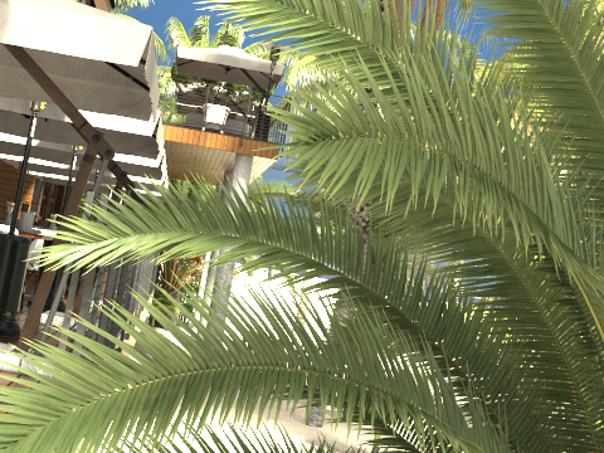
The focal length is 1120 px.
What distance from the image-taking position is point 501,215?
8.99 feet

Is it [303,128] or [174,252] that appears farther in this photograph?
[174,252]

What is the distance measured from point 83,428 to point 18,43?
9.62 feet

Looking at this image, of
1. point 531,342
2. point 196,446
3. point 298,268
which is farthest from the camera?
point 196,446

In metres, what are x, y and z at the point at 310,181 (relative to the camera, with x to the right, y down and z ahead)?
(0.04, -0.23, 5.68)

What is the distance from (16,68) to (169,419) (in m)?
5.23

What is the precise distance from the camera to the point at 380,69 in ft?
12.7

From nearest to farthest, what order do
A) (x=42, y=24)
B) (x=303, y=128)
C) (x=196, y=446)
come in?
(x=303, y=128)
(x=42, y=24)
(x=196, y=446)

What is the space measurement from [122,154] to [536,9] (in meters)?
6.96

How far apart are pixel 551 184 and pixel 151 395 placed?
129 cm

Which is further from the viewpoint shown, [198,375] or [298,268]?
[298,268]

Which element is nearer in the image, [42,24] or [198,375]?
[198,375]

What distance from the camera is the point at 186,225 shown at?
4.42 meters

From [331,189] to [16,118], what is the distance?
20.5 feet

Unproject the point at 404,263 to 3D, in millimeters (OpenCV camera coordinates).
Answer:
(397, 141, 4402)

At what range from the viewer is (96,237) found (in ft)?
14.6

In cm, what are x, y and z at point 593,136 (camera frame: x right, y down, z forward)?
(115, -36, 448)

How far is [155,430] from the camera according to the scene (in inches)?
113

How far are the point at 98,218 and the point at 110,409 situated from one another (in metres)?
1.65

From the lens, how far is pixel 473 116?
291cm

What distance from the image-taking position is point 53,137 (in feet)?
36.0

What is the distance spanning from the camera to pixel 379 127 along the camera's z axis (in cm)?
260

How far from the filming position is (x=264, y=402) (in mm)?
3020
